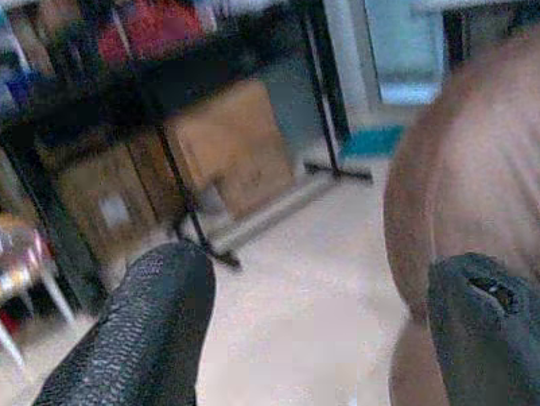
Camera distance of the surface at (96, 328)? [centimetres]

7.2 centimetres.

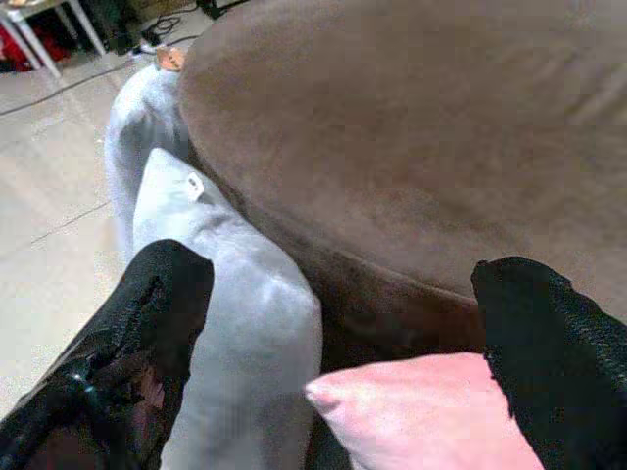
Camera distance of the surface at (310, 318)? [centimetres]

24.8 centimetres.

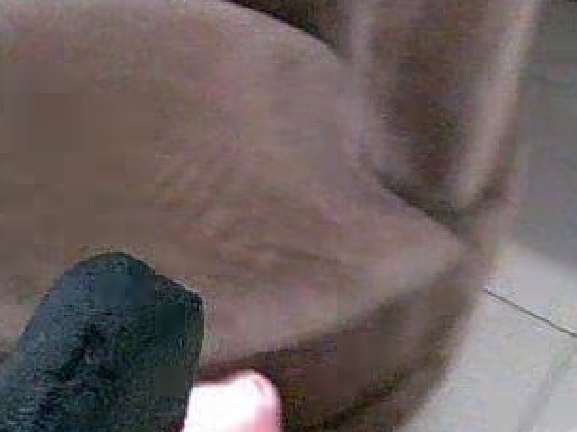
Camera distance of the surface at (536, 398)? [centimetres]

94.8 centimetres.

